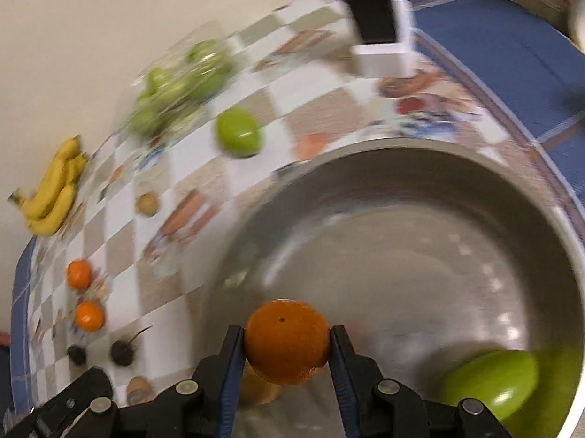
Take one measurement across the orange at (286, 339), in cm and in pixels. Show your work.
Physical size ≈ 3.5 cm
Edges: (286, 299), (286, 384)
Size in the image = 384 - 299 = 85 px
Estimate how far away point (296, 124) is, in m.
0.23
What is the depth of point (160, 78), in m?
0.33
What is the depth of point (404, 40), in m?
0.17
